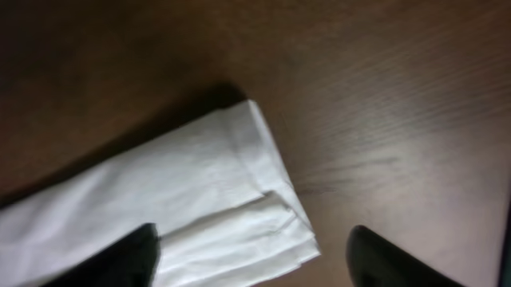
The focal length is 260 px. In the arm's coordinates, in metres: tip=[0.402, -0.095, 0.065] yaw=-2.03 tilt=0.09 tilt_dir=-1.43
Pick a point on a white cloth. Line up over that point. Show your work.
White cloth: pixel (200, 182)
Going straight down, the gripper lands at: (245, 156)
Gap right in the image ~ -0.029 m
Gap up in the image ~ -0.018 m
Image right, in the arm's axes = (cos(yaw), sin(yaw)) = (cos(-2.03), sin(-2.03)) = (-0.443, -0.896)
Image up, in the arm's axes = (-sin(yaw), cos(yaw)) = (0.896, -0.443)
Move = gap right * image right + gap up * image up = -0.029 * (-0.443, -0.896) + (-0.018) * (0.896, -0.443) = (-0.003, 0.034) m
Goal = tip + move = (0.402, -0.095) + (-0.003, 0.034) = (0.399, -0.061) m
Distance to move = sqrt((-0.003)**2 + 0.034**2) = 0.034 m
Lined up to begin with (within 0.02 m)? 0.034 >= 0.02, so no
